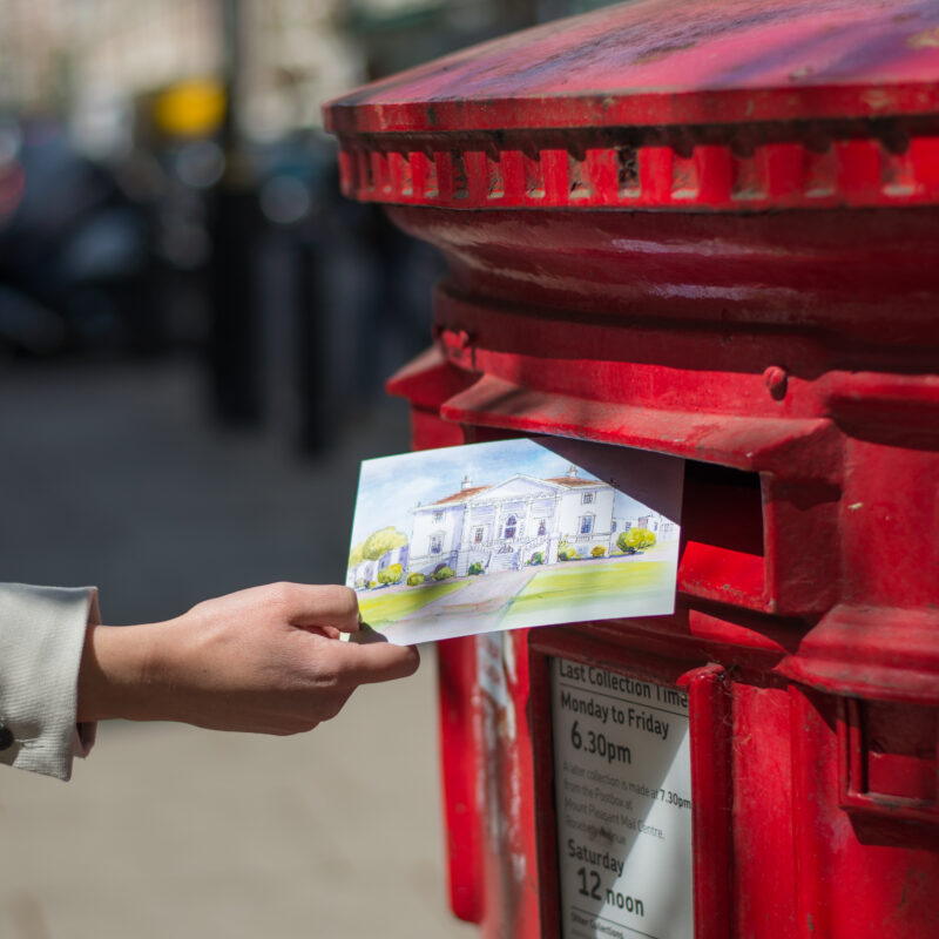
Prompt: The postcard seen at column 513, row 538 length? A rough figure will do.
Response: That's around 140 mm.

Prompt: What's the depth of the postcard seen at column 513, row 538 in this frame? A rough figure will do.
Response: That's 848 mm.

